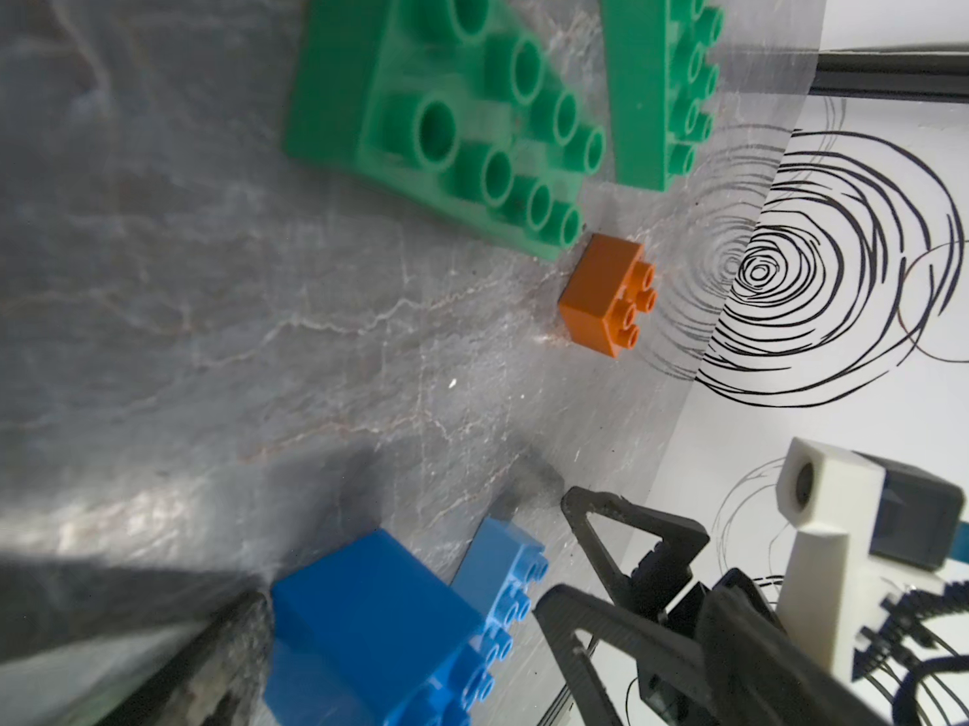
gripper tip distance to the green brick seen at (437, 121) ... 9 centimeters
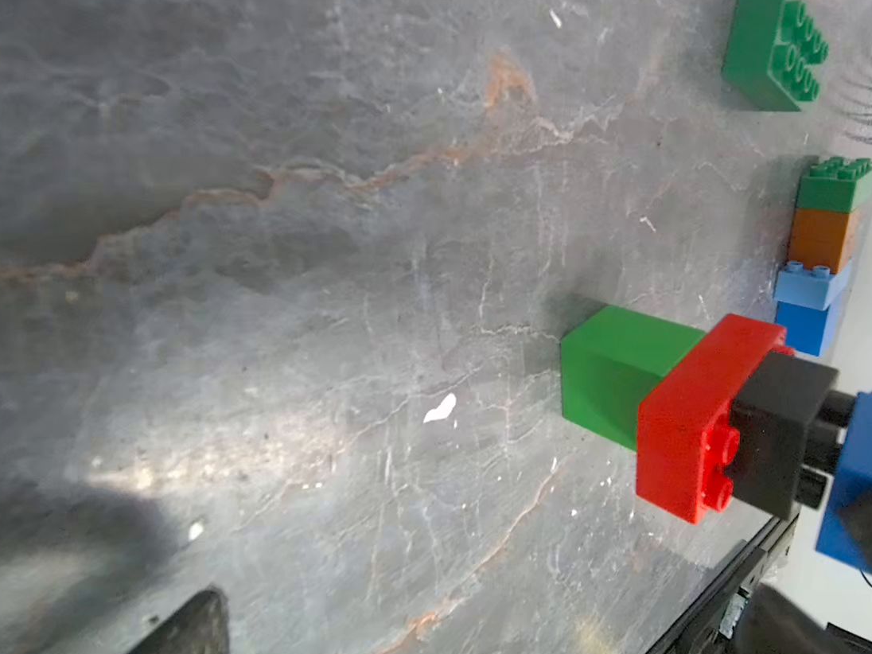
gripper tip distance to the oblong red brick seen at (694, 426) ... 8 centimeters
